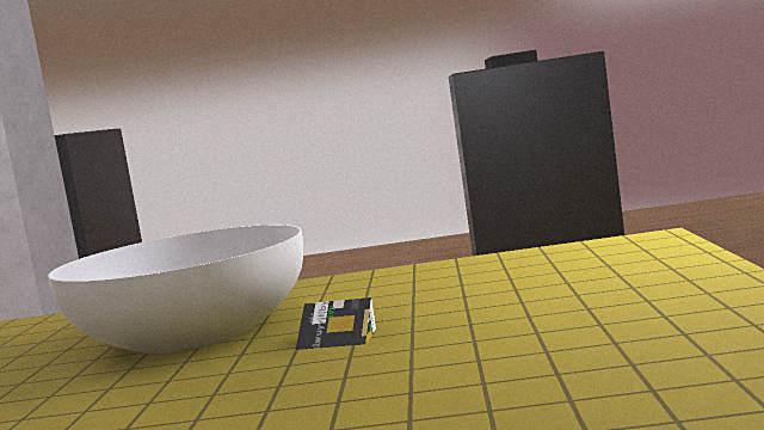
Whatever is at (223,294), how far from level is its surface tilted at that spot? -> approx. 73°
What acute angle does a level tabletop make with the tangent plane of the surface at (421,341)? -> approx. 0°
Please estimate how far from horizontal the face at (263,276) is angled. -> approx. 78°
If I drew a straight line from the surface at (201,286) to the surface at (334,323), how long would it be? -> approx. 12.0 centimeters
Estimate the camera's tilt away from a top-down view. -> approx. 82°
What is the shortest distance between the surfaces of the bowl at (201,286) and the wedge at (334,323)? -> approx. 3.3 centimeters
